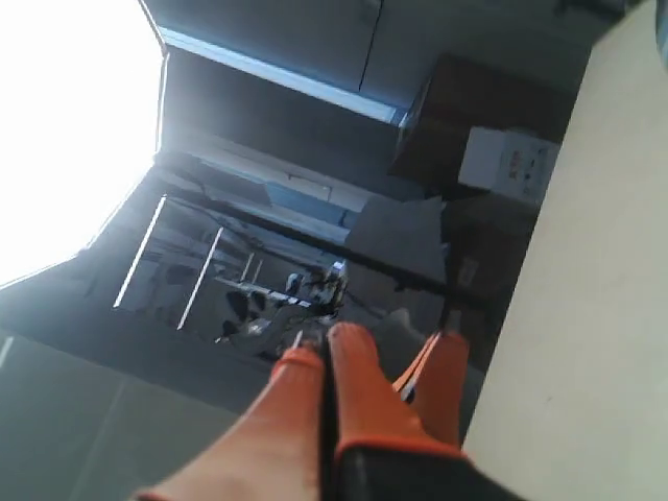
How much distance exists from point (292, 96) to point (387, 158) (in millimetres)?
586

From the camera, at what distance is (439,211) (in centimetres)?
202.7

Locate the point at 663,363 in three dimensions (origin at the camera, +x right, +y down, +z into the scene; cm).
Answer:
(30.4, 12.4, 47.8)

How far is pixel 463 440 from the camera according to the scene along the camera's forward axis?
90.1 cm

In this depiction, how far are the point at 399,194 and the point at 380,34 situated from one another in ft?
3.26

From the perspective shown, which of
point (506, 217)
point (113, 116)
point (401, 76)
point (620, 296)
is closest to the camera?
point (620, 296)

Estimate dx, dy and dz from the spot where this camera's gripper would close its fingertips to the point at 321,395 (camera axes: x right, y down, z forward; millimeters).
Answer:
(-1, -3, -32)

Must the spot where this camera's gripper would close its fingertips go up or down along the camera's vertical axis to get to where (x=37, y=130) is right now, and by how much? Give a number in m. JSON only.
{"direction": "up", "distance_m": 0.168}

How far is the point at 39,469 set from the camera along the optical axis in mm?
1379

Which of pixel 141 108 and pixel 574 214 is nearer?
pixel 574 214

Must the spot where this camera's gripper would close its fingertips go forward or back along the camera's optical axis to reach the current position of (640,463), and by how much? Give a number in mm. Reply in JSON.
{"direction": "forward", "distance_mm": 340}

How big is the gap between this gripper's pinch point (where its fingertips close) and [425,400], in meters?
0.25

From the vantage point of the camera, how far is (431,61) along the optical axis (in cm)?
203.1

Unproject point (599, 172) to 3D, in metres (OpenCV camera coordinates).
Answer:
(0.378, -0.080, 0.734)

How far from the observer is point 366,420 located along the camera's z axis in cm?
7.8

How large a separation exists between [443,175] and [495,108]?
1.371 ft

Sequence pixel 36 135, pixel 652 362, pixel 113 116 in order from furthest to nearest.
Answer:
pixel 113 116 > pixel 36 135 > pixel 652 362

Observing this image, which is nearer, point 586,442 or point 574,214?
point 586,442

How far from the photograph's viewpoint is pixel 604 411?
53.8 cm

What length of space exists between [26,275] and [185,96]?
2234mm

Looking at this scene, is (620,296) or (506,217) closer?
(620,296)

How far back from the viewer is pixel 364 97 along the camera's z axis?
8.148 ft

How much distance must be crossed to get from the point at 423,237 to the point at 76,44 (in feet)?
4.96

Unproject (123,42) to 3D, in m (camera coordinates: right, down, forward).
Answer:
(-0.364, -0.326, 0.906)

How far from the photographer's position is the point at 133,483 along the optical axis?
136.2 cm

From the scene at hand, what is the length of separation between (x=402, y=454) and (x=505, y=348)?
0.85m

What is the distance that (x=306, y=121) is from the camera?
2.70 metres
